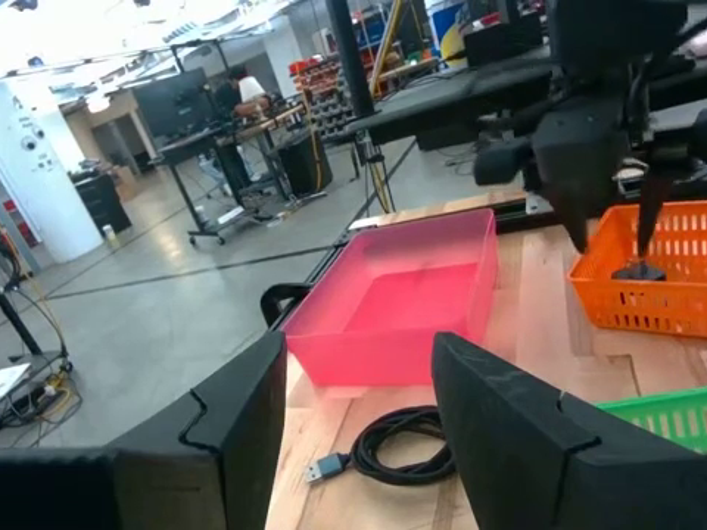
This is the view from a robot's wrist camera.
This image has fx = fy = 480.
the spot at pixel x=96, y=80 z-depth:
459.8 cm
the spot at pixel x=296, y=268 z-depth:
312.1 cm
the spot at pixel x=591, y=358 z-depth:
40.5 cm
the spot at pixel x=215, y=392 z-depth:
7.2 cm
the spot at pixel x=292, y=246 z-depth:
352.4 cm
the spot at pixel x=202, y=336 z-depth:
266.5 cm
